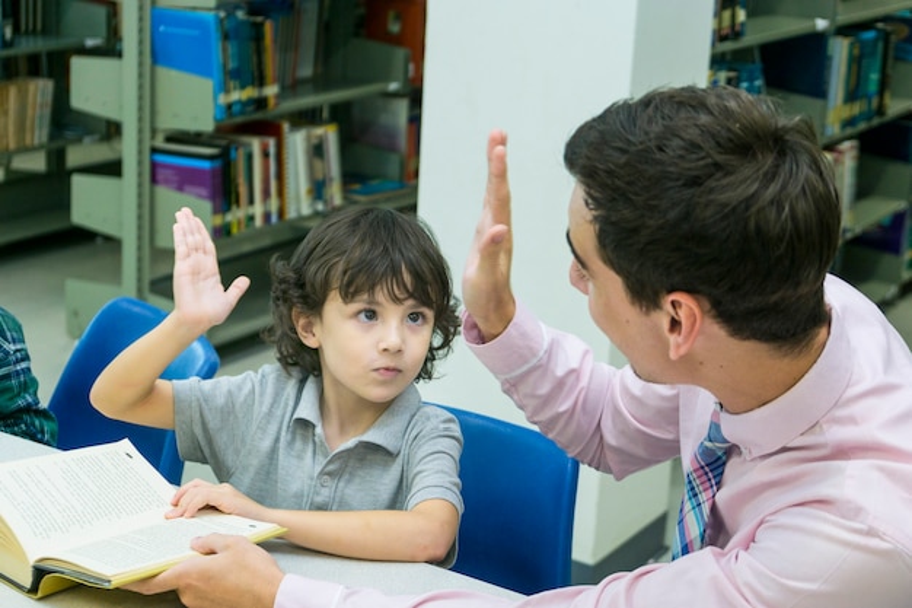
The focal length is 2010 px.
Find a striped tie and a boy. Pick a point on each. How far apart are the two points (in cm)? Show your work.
Striped tie: at (701, 489), depth ≈ 182.7 cm
Boy: at (318, 394), depth ≈ 208.8 cm
Gap across the image ≈ 37.4 cm
Depth gap = 208.8 − 182.7 = 26.1 cm
Total distance = √(gap across the image² + depth gap²) = √(37.4² + 26.1²) = 45.6 cm
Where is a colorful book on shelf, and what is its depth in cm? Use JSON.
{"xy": [191, 48], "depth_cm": 396.8}
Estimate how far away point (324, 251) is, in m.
2.075
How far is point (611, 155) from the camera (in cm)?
163.7
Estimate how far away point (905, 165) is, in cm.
498.6
